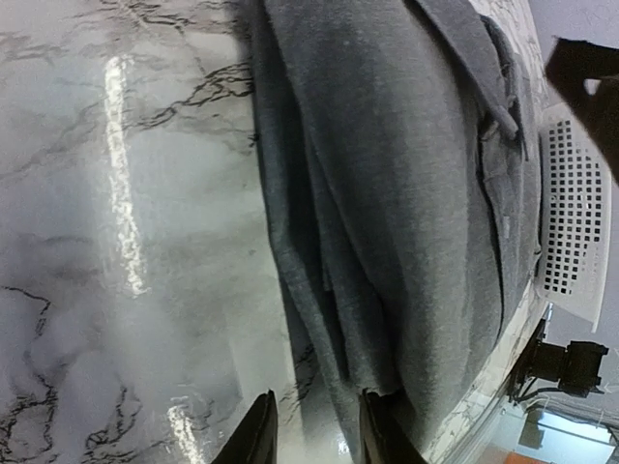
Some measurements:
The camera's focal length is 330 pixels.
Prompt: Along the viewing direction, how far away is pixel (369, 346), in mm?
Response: 102 millimetres

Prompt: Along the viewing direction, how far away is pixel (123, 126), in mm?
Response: 78 millimetres

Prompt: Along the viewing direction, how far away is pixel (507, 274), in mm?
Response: 147 millimetres

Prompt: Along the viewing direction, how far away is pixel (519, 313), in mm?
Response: 358 millimetres

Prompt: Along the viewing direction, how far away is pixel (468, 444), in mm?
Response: 304 millimetres

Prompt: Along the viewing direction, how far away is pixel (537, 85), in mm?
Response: 397 millimetres

